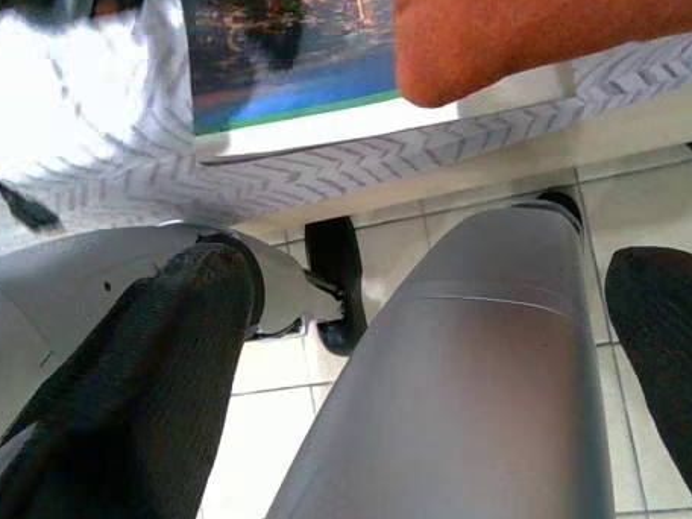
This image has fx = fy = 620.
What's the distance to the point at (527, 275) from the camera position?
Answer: 24.3 centimetres
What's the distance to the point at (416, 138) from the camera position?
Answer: 38.8 centimetres
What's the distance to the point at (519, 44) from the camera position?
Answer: 19.2 centimetres
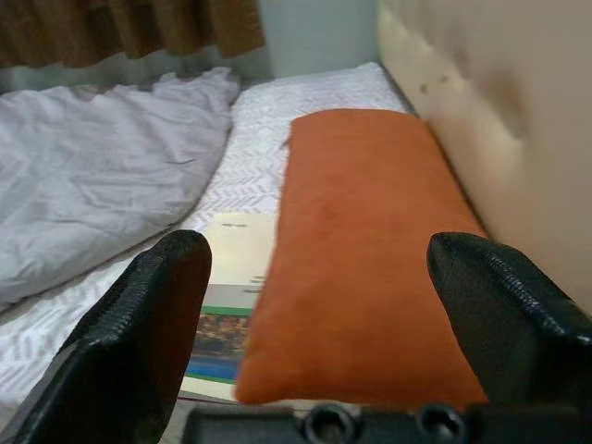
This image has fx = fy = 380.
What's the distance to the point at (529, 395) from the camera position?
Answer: 6.5 centimetres
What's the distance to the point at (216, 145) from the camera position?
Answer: 76.5 centimetres
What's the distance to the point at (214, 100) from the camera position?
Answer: 91.1 centimetres
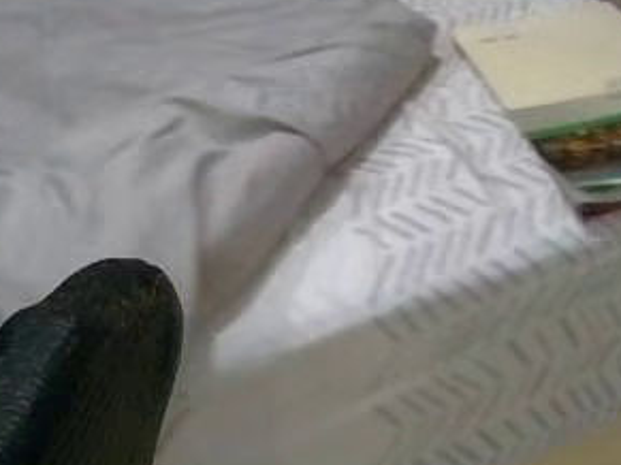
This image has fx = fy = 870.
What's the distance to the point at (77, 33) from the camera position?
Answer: 84.0 centimetres
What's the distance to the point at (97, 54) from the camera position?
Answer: 80.0 centimetres
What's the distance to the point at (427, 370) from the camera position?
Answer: 55.9 centimetres
